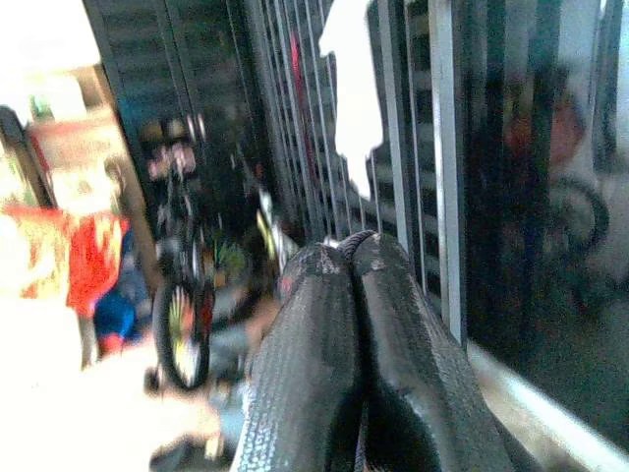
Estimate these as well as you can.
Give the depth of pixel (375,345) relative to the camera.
63 millimeters
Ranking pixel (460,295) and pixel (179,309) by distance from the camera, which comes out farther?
pixel (179,309)
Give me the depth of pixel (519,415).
1054 millimeters
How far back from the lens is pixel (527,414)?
1051 millimeters
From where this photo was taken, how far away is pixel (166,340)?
1189 millimeters
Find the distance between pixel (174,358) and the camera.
1205 millimeters
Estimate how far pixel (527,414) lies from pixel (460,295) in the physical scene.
379 millimeters
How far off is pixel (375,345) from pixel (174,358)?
1275 millimeters
